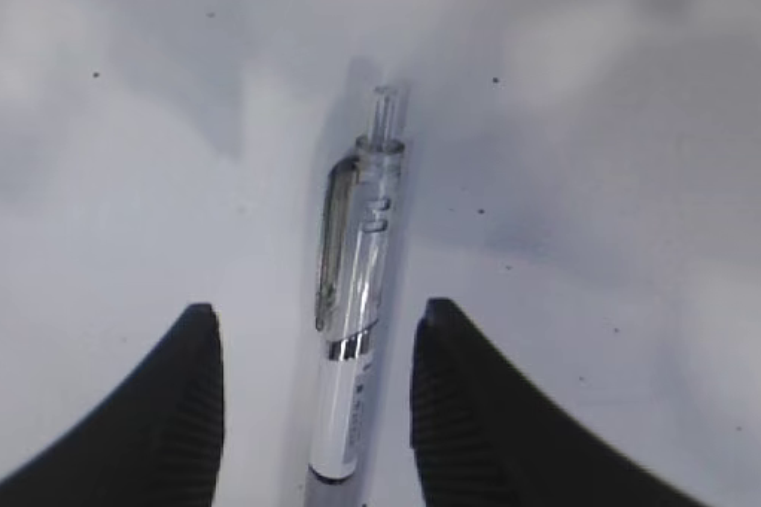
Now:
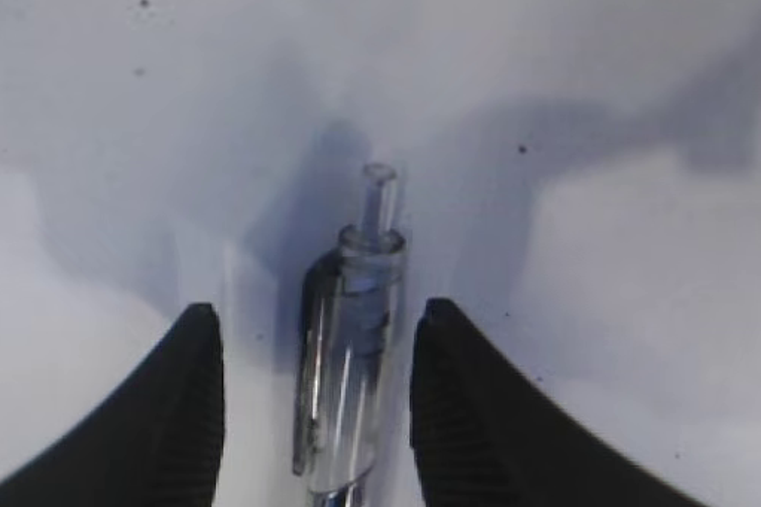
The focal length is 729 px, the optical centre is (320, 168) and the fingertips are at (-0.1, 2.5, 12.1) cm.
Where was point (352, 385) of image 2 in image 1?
[362, 255]
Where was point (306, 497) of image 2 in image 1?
[324, 346]
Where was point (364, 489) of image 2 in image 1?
[370, 338]
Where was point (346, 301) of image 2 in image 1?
[359, 189]
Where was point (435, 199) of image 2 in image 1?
[431, 100]
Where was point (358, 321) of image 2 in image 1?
[367, 204]
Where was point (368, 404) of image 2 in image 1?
[374, 270]
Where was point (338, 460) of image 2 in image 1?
[350, 313]
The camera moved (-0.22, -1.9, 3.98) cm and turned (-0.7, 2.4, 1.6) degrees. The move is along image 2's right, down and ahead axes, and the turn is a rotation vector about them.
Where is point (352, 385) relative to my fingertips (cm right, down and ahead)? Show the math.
In image 1: (362, 255)
Lens distortion: small
Without the rotation = (362, 255) rotated by (0.7, -2.4, -1.6) degrees = (334, 245)
Shift in y = 245 - 385 = -140 px
Pixels from centre = 245 - 168 = 77 px
Depth = (focal length × move down - pixels from centre × move ahead) / shift = (729 × (-1.9) - 77 × 3.98) / (-140) = (-1385.1 - 306.46) / (-140) = -1691.56 / (-140) = 12.1 cm
Right of the camera = (x - centre x) × depth / focal length = (352 - 320) × 12.1 / 729 = 0.5 cm
Down from the camera = (y - centre y) × depth / focal length = (385 - 168) × 12.1 / 729 = 3.6 cm
Offset = (right, down, depth) - fingertips = (0.5, 3.6, 12.1) - (-0.1, 2.5, 12.1) = (0.6, 1.1, 0.0) cm
Between the fingers? yes
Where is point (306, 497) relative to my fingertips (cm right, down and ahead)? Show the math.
In image 1: (324, 346)
Lens distortion: small
Without the rotation = (324, 346) rotated by (0.7, -2.4, -1.6) degrees = (298, 337)
Shift in y = 337 - 497 = -160 px
Pixels from centre = 337 - 168 = 169 px
Depth = (focal length × move down - pixels from centre × move ahead) / shift = (729 × (-1.9) - 169 × 3.98) / (-160) = (-1385.1 - 672.62) / (-160) = -2057.72 / (-160) = 12.9 cm
Right of the camera = (x - centre x) × depth / focal length = (306 - 320) × 12.9 / 729 = -0.2 cm
Down from the camera = (y - centre y) × depth / focal length = (497 - 168) × 12.9 / 729 = 5.8 cm
Offset = (right, down, depth) - fingertips = (-0.2, 5.8, 12.9) - (-0.1, 2.5, 12.1) = (-0.1, 3.3, 0.8) cm
Between the fingers? no
